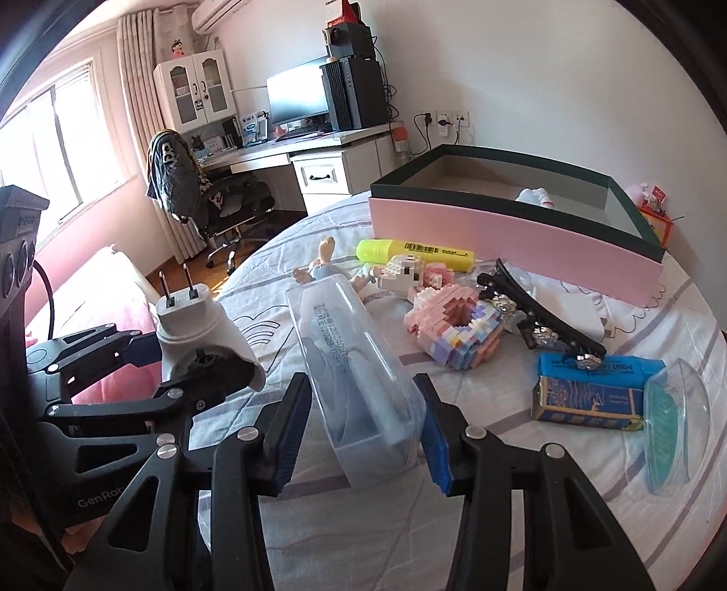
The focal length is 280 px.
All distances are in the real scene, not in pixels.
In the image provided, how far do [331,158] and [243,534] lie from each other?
1.182 m

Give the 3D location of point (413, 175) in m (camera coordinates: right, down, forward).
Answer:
(0.068, -0.165, 0.307)

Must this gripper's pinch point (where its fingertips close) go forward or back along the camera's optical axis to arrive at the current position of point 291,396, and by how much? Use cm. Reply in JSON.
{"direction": "back", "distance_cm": 3.1}

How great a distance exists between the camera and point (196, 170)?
4.367ft

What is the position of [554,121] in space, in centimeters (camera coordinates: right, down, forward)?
(86.8, -84.1, 78.9)

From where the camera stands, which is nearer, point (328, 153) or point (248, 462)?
point (248, 462)

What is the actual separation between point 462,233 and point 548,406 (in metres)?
0.159

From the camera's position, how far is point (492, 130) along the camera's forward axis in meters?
1.003

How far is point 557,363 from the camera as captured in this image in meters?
0.127

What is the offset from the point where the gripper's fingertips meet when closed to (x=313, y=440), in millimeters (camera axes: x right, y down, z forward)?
(-23, 27, -2)

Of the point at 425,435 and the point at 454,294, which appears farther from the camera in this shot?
the point at 454,294

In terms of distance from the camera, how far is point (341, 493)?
105 mm

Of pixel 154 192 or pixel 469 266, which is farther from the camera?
pixel 154 192

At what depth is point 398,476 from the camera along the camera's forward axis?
4.28 inches

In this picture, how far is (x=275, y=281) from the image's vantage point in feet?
0.804

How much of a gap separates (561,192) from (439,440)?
1.362 ft

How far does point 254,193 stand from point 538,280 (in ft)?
5.683

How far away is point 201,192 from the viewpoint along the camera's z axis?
4.445 ft

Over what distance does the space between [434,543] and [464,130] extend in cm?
147.8

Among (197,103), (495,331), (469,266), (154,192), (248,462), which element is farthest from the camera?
(197,103)

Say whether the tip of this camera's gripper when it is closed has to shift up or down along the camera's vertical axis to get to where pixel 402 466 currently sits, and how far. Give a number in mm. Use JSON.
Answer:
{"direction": "down", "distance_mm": 29}

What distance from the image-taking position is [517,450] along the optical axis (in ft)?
0.225

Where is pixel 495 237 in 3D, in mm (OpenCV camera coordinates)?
(113, -61, 204)

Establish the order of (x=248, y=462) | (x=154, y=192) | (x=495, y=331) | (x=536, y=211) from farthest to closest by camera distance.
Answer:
(x=154, y=192) → (x=536, y=211) → (x=495, y=331) → (x=248, y=462)

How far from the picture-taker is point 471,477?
2.40 inches

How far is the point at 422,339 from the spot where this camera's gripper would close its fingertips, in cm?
4.7

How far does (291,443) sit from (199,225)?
1845mm
